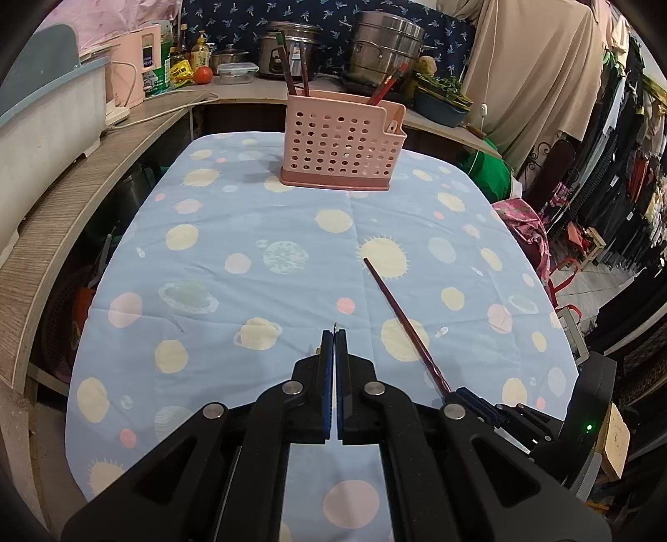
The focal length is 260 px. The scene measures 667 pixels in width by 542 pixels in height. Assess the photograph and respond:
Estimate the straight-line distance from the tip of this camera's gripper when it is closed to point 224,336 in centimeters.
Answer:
13.7

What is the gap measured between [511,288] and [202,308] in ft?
1.38

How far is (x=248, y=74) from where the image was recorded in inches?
26.44

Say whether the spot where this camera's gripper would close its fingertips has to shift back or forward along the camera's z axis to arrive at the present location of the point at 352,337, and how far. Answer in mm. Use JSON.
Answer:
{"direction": "forward", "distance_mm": 112}

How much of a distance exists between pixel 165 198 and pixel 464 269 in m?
0.46

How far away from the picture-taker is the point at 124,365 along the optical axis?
17.1 centimetres

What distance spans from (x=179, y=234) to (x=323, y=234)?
7.36 inches

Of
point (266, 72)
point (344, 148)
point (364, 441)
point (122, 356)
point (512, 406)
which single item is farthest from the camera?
point (266, 72)

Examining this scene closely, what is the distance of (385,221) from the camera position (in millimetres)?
362

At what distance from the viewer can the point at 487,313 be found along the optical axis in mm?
290

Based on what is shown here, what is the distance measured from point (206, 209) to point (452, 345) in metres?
0.36

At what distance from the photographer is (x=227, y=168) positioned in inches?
15.40

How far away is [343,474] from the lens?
0.16m

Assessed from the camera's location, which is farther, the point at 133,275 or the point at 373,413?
the point at 133,275

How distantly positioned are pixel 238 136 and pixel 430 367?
0.56 m

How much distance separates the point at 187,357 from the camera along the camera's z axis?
7.72 inches

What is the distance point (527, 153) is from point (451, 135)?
0.79 meters

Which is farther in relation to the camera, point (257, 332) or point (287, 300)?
point (287, 300)

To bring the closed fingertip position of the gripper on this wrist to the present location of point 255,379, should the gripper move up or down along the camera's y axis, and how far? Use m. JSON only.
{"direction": "down", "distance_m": 0.059}

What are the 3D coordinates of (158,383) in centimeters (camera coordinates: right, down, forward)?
(-15.7, 10.1, 17.4)

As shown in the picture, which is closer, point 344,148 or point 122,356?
point 122,356

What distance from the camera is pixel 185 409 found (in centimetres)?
16.7

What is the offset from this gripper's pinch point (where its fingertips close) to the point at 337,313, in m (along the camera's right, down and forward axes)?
(0.004, 0.008, 0.127)

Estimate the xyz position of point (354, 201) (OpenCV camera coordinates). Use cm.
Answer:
(3.2, -10.5, 38.2)

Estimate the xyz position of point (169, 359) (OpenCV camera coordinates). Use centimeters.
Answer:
(-15.2, 8.2, 19.0)

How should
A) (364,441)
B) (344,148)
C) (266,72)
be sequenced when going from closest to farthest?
(364,441), (344,148), (266,72)

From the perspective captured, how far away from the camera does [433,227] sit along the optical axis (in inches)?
14.89
